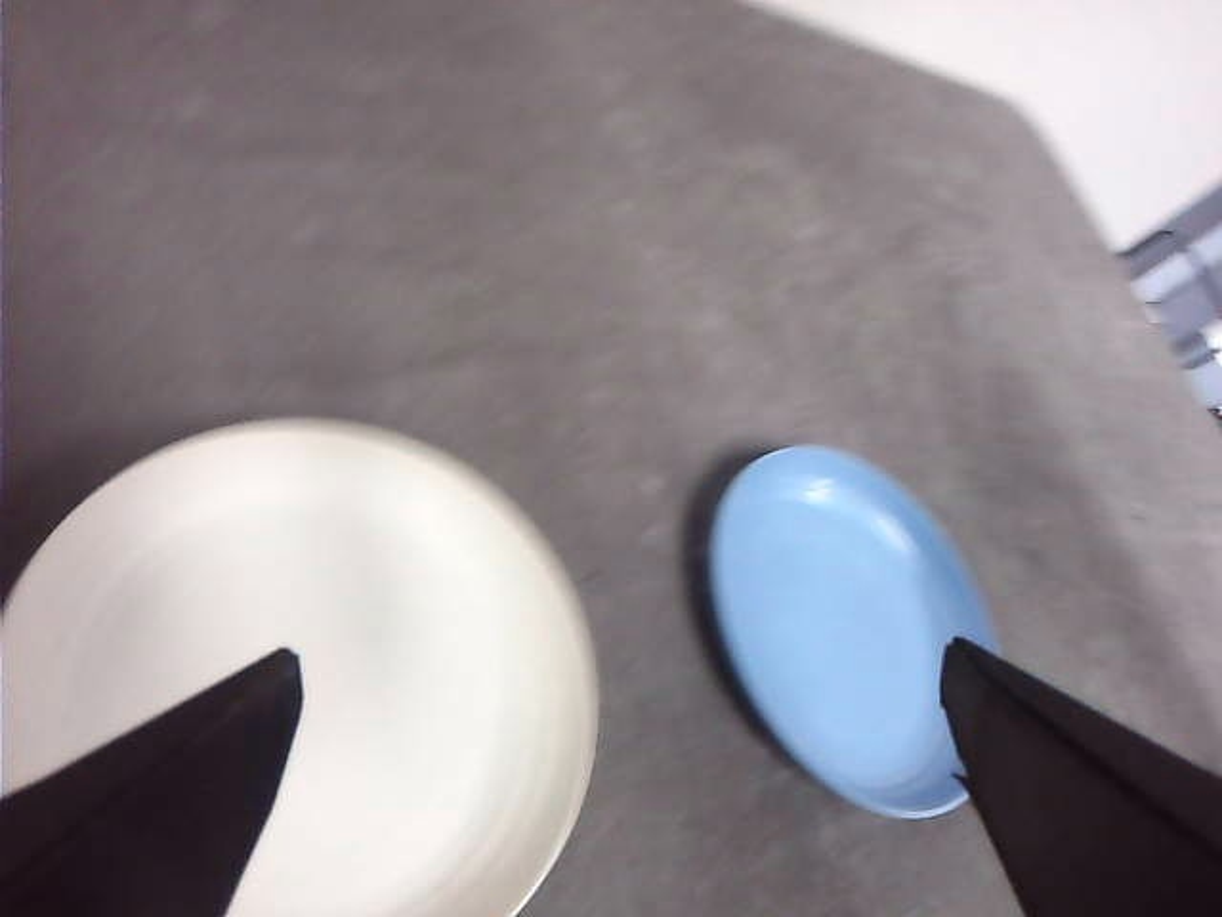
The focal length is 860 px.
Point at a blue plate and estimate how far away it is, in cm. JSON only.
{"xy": [841, 621], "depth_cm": 47.6}
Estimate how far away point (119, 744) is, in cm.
9.5
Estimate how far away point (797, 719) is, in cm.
42.6
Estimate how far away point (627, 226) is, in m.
0.546
